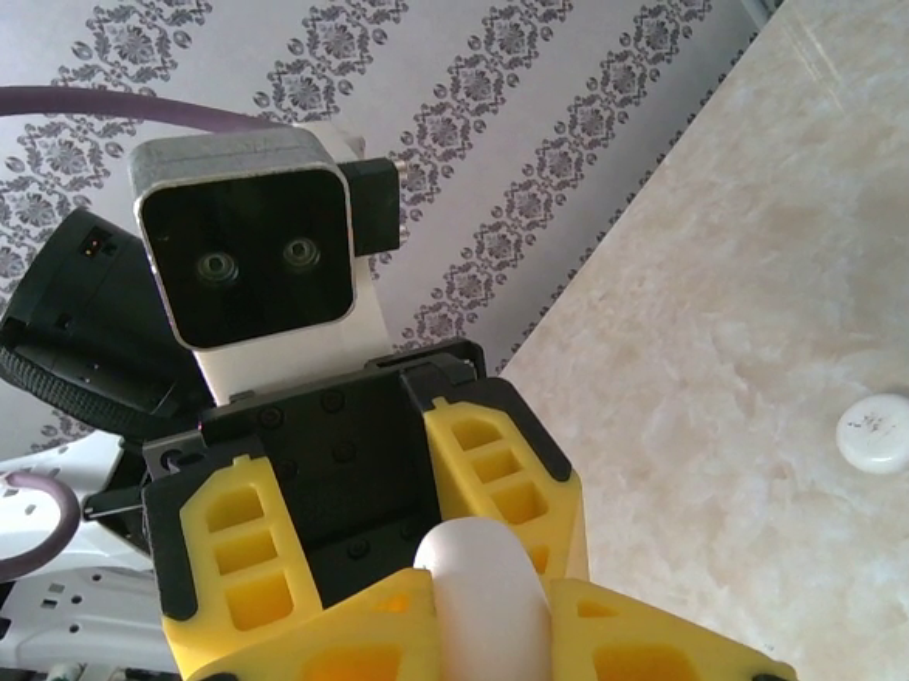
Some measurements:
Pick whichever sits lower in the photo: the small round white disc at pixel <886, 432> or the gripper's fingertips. The gripper's fingertips are lower in the photo.
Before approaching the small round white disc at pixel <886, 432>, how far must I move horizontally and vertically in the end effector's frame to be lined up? Move 225 mm right and 107 mm down.
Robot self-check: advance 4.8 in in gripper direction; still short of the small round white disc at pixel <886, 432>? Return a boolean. True
